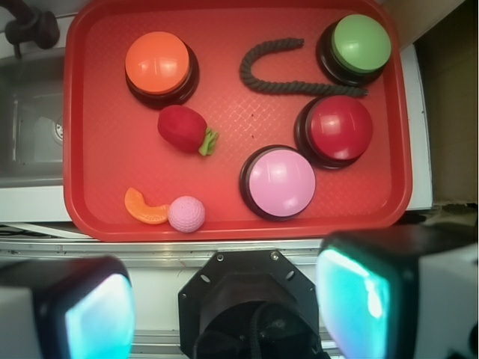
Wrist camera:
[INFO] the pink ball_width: 0.041 m
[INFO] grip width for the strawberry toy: 0.042 m
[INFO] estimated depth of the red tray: 0.290 m
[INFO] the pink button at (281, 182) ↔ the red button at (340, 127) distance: 0.088 m
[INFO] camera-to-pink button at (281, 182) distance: 0.258 m
